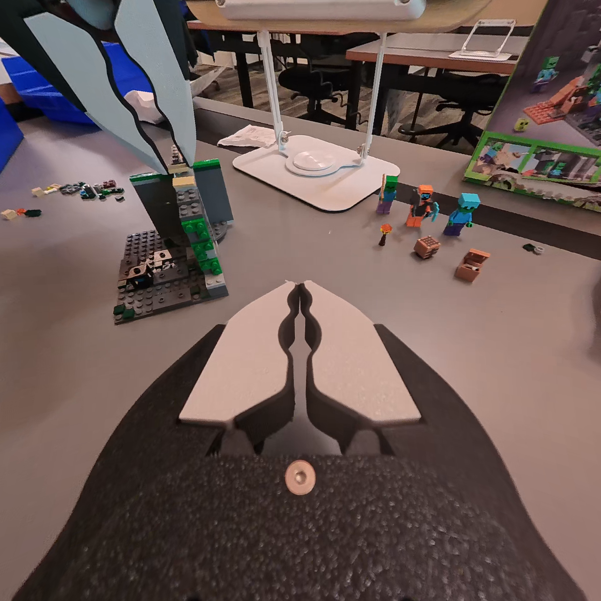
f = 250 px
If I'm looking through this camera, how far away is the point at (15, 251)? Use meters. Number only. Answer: 0.280
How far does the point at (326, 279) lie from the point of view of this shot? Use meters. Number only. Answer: 0.243
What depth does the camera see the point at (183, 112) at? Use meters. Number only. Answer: 0.178
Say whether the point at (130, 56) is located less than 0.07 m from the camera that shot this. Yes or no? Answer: no
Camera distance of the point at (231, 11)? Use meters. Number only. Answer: 0.271
